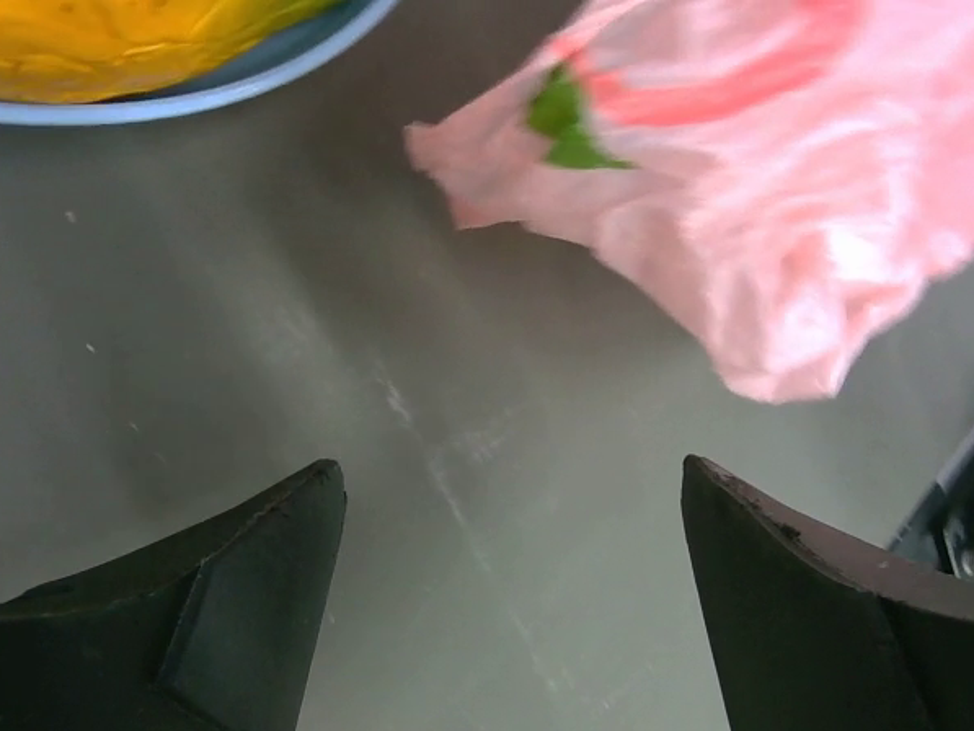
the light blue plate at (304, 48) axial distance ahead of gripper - 57 millimetres
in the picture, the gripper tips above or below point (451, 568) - above
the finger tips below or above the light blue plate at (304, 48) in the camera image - below
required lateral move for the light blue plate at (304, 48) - left
